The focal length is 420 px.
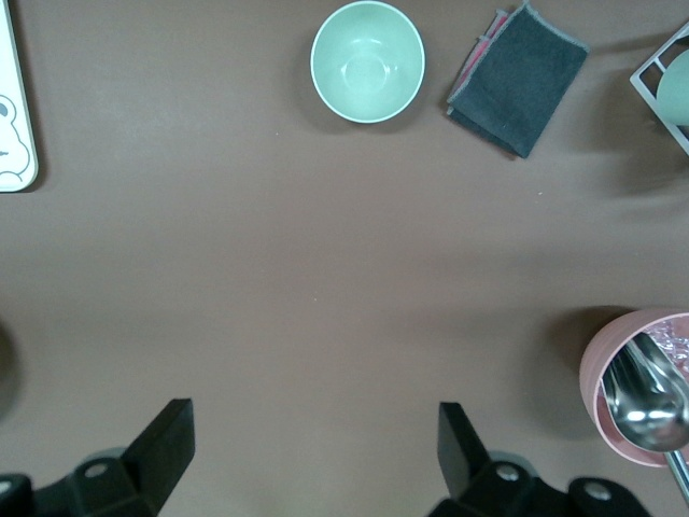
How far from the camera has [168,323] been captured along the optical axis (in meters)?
0.537

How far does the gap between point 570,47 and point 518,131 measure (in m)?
0.103

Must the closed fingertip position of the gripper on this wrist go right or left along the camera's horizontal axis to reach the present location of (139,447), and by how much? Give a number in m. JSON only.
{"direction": "left", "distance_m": 0.048}

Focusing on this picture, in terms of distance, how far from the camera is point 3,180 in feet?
1.593

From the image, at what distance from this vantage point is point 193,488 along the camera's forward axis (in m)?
0.592

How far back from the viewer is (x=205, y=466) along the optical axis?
58.4 cm

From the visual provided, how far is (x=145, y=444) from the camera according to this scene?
0.118 metres

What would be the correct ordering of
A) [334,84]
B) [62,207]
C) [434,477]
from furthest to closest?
1. [434,477]
2. [62,207]
3. [334,84]

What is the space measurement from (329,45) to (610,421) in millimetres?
570

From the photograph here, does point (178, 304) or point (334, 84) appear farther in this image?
point (178, 304)

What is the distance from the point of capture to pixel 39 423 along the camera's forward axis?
566 millimetres

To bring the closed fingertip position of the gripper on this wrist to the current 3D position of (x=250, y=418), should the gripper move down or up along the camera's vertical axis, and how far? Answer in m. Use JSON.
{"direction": "down", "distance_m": 0.157}

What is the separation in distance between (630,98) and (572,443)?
45.9 cm

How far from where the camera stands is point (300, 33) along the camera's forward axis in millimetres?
465

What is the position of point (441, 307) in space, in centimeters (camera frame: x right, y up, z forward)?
(12.2, -6.1, 53.8)

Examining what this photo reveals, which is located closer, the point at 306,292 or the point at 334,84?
the point at 334,84

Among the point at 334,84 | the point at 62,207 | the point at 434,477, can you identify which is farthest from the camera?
the point at 434,477

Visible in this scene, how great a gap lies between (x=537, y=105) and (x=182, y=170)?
0.421 m

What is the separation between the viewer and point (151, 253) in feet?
1.695

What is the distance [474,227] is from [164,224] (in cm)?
38.2

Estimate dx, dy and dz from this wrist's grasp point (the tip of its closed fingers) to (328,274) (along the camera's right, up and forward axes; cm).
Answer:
(-1.2, 4.2, 36.2)

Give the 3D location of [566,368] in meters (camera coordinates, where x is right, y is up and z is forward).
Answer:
(0.297, -0.147, 0.559)

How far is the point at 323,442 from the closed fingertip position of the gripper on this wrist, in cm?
45.7

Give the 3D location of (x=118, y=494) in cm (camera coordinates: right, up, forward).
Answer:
(-5.3, -5.4, 9.5)

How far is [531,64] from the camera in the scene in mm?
460

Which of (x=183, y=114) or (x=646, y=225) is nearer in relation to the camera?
(x=183, y=114)

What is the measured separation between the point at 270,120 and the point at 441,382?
0.401 meters
